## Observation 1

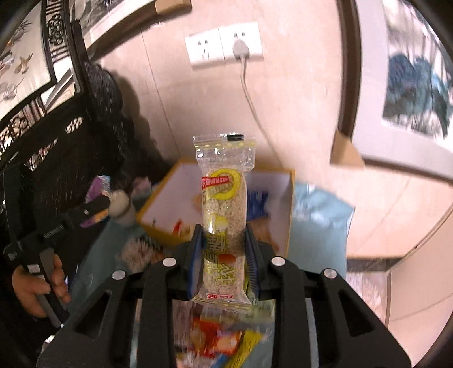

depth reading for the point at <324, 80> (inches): 10.8
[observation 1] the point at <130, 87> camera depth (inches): 16.6
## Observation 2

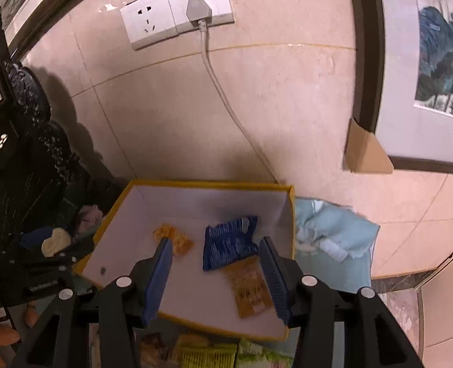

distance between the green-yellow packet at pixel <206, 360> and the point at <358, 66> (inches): 18.3
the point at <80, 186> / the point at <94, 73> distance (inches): 11.4
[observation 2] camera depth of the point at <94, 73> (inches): 11.9
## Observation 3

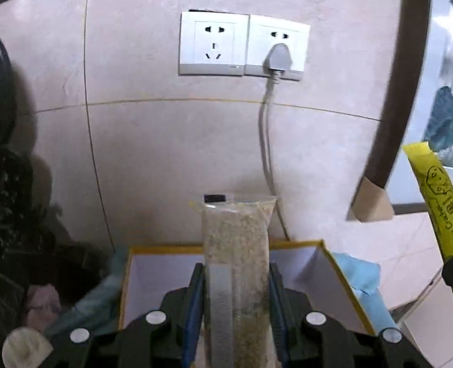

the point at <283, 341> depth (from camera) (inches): 2.6
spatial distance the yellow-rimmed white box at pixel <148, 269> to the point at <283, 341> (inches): 14.3
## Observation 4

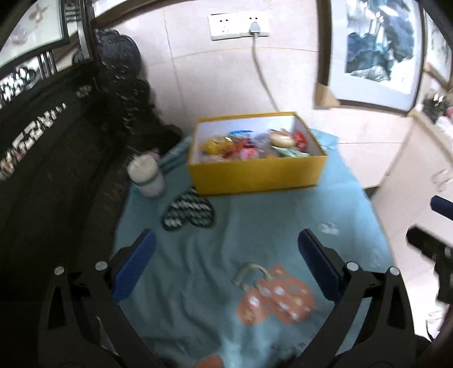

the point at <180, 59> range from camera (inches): 16.8
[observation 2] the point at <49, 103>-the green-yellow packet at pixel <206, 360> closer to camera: green-yellow packet at pixel <206, 360>
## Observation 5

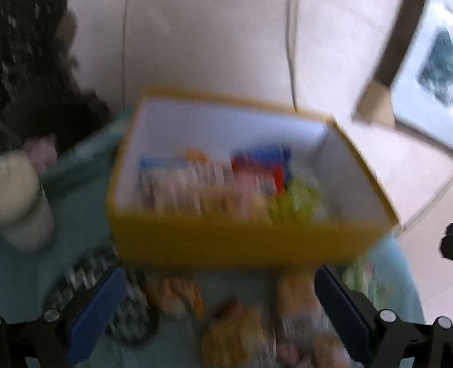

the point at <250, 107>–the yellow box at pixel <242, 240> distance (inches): 9.0
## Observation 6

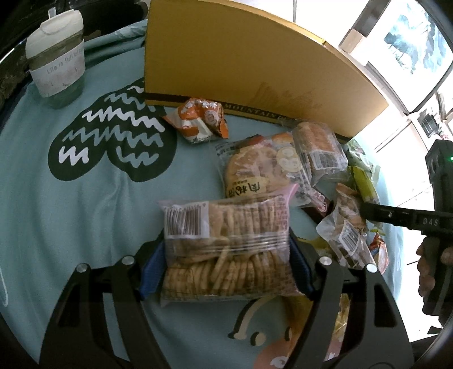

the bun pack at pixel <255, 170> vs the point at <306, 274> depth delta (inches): 2.6
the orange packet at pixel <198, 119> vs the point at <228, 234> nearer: point at <228, 234>
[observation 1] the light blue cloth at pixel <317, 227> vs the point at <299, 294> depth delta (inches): 13.7
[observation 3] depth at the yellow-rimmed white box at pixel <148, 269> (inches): 15.2
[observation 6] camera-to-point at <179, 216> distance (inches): 3.7
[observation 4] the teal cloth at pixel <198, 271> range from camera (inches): 13.2
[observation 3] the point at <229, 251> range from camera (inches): 4.1
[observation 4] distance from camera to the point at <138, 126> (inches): 20.1
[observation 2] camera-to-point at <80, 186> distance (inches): 17.3
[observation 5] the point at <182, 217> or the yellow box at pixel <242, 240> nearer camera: point at <182, 217>
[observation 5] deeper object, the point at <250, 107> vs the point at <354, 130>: point at <354, 130>
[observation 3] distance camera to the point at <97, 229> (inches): 16.2
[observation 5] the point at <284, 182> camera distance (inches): 14.5
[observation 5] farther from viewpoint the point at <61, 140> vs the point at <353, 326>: point at <61, 140>
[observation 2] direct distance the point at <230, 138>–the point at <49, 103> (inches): 19.1
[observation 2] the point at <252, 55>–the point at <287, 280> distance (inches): 11.3
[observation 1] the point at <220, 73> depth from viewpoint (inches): 13.4
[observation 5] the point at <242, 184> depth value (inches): 13.0
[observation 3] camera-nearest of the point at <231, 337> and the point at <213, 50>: point at <231, 337>
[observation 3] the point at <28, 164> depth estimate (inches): 10.1
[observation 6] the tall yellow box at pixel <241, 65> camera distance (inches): 5.3
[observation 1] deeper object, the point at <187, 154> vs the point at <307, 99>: point at <187, 154>
